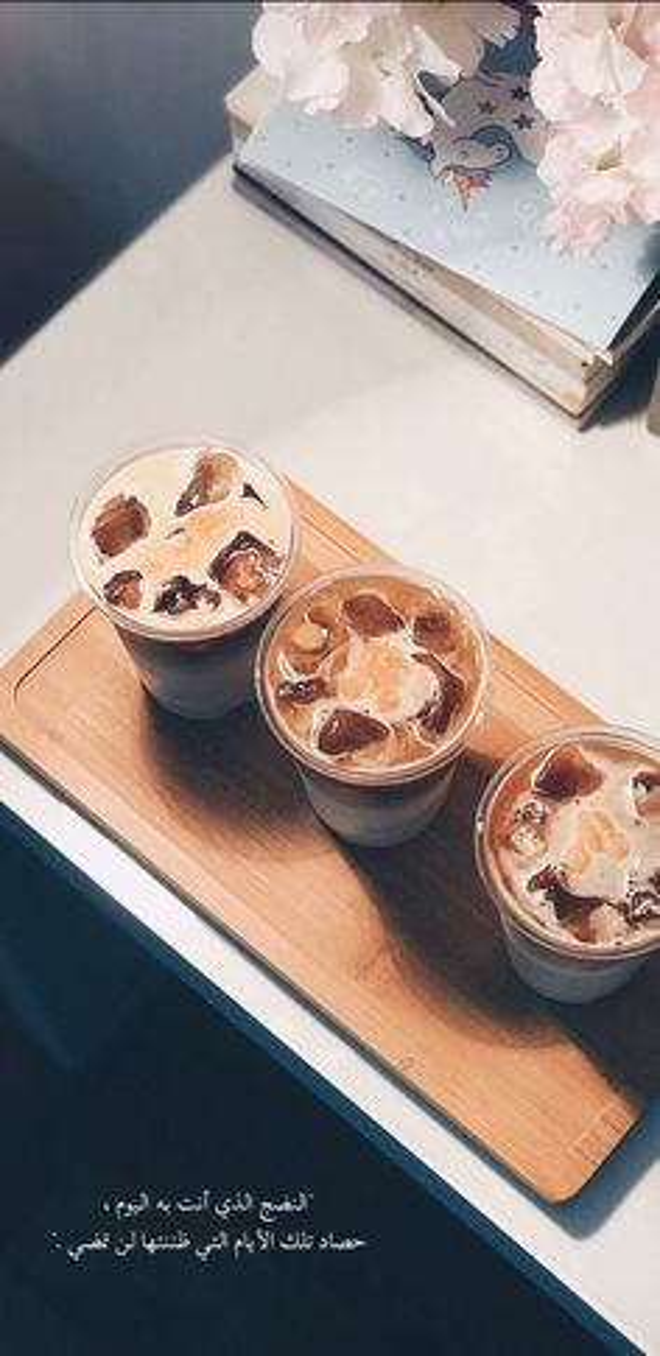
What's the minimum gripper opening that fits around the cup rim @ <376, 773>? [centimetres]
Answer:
8.8
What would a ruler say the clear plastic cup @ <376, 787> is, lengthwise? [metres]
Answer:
0.110
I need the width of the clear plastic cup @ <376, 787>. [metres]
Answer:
0.076
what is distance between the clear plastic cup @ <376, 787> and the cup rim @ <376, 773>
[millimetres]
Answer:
7
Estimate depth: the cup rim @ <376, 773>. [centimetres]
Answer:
103.9
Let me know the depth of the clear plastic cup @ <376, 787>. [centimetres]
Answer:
104.3
